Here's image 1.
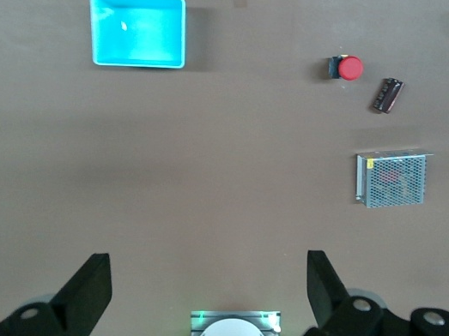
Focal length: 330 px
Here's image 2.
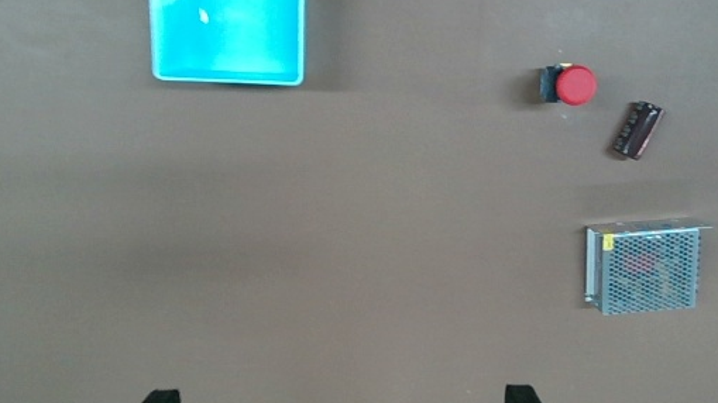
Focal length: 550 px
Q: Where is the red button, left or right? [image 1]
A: right
